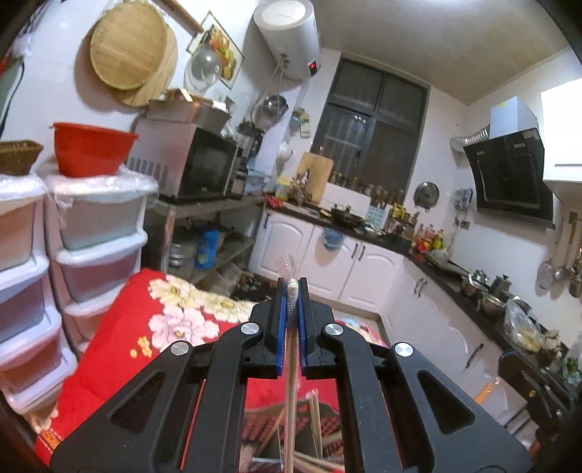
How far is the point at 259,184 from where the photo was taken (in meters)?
1.65

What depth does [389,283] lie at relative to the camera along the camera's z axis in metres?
1.76

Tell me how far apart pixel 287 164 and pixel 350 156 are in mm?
709

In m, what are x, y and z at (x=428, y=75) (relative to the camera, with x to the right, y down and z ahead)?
(1.562, -1.775, 1.701)

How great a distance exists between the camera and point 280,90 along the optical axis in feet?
5.96

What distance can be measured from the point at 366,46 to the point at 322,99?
34.05 inches

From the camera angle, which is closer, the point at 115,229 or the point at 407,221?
the point at 115,229

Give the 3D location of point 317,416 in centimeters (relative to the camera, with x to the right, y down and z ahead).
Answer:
(3.4, 23.9, 21.7)

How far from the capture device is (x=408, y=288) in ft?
4.86

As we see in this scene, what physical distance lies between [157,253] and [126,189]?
1.049 ft

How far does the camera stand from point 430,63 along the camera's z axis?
4.868 ft

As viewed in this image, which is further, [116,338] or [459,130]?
[459,130]

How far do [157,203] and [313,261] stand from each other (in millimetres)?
1383

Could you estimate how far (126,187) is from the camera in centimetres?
43.8

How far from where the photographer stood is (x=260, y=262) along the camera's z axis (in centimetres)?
191.6

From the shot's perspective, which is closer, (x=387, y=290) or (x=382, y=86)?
(x=387, y=290)

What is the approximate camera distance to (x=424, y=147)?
202.3cm

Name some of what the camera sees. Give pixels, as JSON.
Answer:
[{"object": "red bowl", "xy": [89, 151]}, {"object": "clear wrapper", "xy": [290, 378]}]
